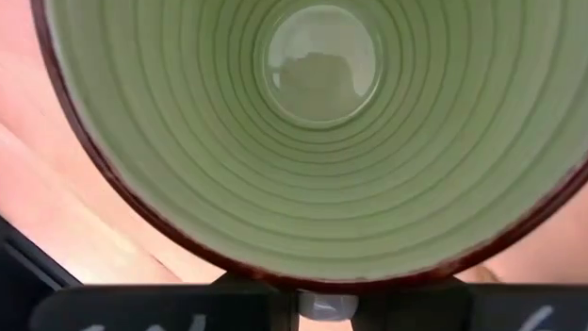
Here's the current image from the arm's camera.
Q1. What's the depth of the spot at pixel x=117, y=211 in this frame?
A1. 18.9 centimetres

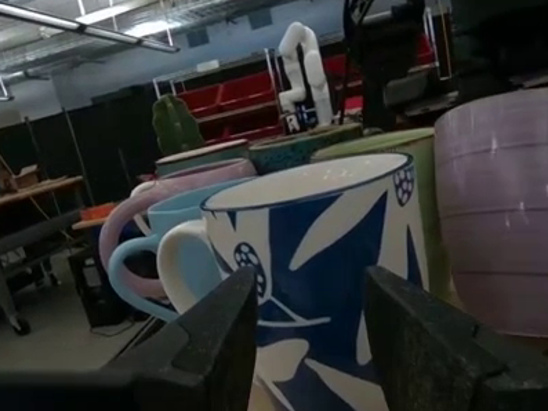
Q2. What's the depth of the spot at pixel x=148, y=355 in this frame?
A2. 6.3 centimetres

